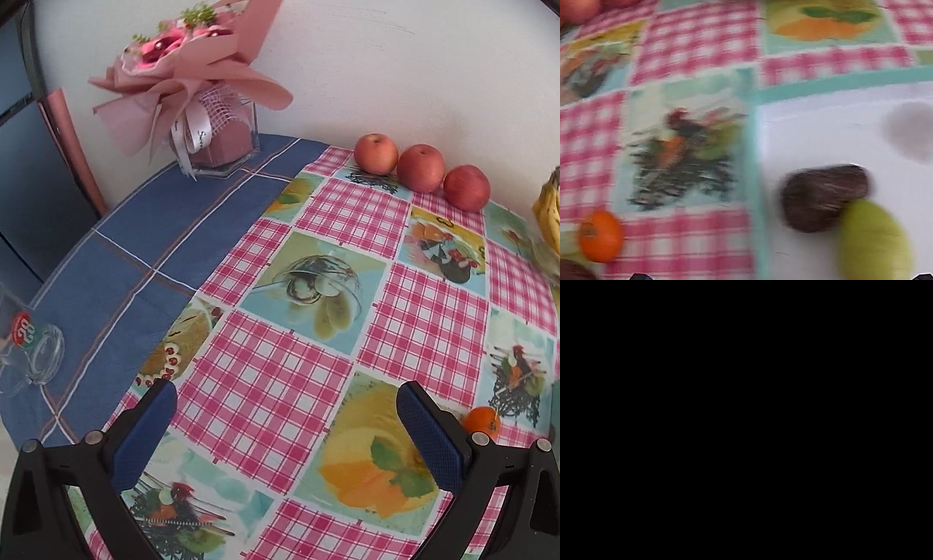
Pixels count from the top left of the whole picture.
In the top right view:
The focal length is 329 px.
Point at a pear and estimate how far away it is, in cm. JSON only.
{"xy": [874, 249], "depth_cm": 14.7}
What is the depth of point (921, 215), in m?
0.185
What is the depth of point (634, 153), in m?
0.234
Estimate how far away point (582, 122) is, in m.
0.256
